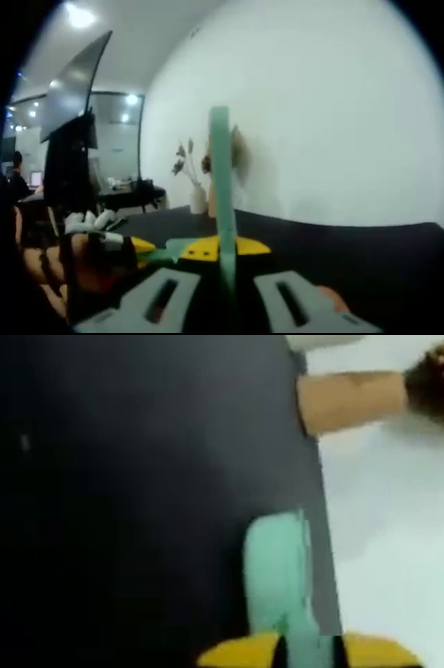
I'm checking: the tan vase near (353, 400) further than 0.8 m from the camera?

Nope

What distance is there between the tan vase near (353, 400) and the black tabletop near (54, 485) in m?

About 0.387 m

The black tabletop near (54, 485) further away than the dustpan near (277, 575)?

Nope

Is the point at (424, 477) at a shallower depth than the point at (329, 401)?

Nope

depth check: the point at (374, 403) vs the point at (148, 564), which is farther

The point at (374, 403)

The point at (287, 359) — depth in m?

About 0.385 m

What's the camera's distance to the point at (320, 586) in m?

About 0.396 m

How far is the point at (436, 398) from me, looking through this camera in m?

About 0.343 m

